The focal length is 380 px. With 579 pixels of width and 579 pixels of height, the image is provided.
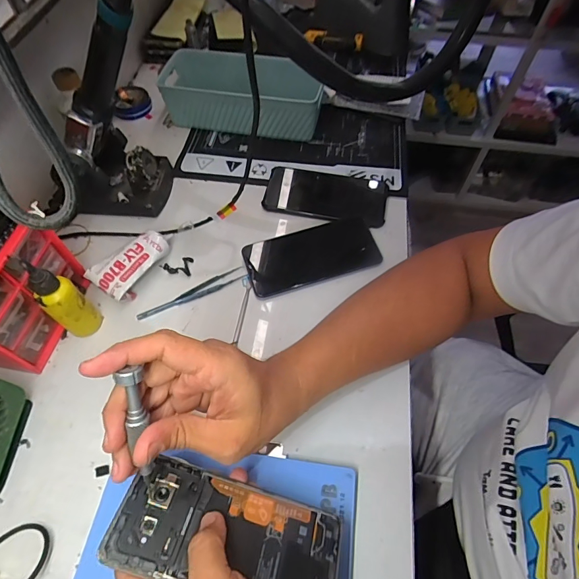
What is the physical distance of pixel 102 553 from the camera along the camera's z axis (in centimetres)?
25.1

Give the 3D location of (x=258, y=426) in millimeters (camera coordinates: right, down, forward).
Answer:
(-21, 94, 261)

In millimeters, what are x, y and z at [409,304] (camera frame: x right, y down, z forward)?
(113, 15, 357)

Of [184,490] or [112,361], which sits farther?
[184,490]

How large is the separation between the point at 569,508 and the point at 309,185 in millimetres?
428

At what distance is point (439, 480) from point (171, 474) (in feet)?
1.177

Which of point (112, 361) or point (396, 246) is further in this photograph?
point (396, 246)

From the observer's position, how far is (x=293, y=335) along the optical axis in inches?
16.85

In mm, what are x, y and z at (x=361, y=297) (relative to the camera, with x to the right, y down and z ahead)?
(72, 8, 379)

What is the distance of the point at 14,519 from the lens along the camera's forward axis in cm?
33.5

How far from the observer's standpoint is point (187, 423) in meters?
0.255

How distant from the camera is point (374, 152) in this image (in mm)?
585

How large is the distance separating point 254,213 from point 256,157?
103 millimetres

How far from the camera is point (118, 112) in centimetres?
63.6

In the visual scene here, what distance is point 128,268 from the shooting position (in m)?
0.439

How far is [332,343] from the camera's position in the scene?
12.88 inches

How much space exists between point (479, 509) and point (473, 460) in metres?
0.066

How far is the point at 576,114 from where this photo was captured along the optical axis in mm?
1381

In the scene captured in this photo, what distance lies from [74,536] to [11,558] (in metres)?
0.048

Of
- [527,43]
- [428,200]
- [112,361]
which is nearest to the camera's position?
[112,361]

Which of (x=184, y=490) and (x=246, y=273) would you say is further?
(x=246, y=273)

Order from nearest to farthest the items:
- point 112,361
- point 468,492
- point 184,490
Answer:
1. point 112,361
2. point 184,490
3. point 468,492

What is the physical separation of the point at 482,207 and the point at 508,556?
150.6 cm
